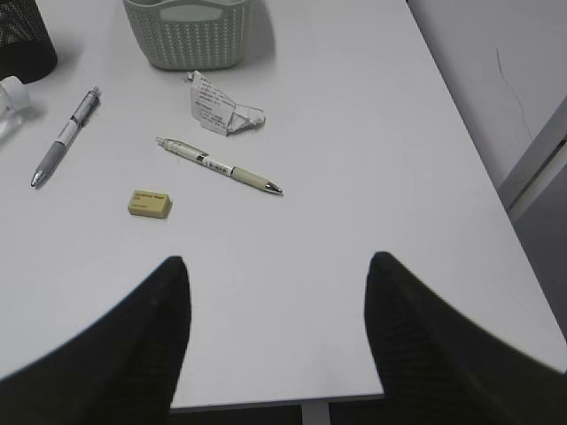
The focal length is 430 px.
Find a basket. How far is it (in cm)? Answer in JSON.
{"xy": [182, 34], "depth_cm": 48.5}
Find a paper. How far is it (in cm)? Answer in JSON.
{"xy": [219, 114], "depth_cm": 46.1}
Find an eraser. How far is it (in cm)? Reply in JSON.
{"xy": [146, 204], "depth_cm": 39.7}
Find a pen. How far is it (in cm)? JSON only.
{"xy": [175, 146], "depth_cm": 44.7}
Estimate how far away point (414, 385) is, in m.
0.088
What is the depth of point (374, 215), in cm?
41.7
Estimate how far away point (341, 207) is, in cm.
42.0
